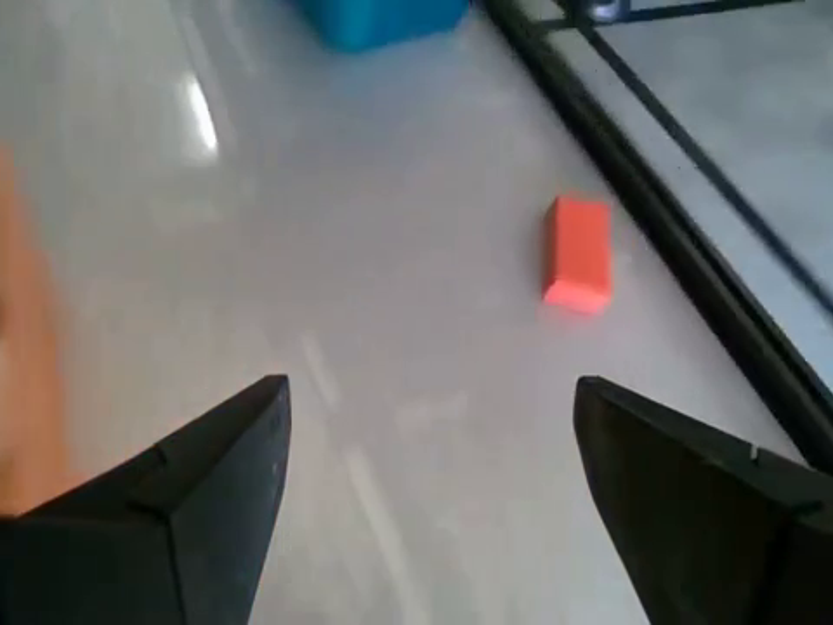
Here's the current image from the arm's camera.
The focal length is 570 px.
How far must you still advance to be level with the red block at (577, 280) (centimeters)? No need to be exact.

roughly 17 centimeters

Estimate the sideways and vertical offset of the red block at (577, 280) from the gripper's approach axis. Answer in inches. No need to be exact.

4 inches to the right, 1 inch down

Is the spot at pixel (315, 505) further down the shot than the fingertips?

yes

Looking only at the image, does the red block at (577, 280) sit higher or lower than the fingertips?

higher

